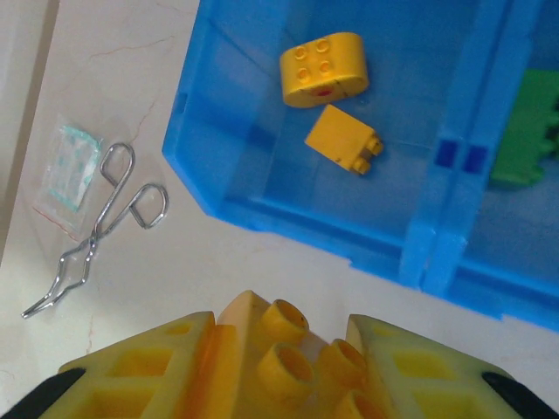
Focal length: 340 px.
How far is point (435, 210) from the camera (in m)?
0.14
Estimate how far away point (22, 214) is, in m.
0.44
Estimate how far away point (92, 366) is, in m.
0.07
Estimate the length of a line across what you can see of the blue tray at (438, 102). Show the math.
Physical size ≈ 16.2 cm
Opposite edges: (170, 164), (491, 164)
Size in the image = 491 - 170 = 321 px
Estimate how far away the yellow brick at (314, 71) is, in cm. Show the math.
Physical size ≈ 5.9 cm
Opposite edges: (282, 81), (365, 58)
Size in the image = sqrt((365 - 282)^2 + (81 - 58)^2) = 86 px
Depth = focal length * physical size / size in the image = 340 * 5.9 / 86 = 23.3 cm
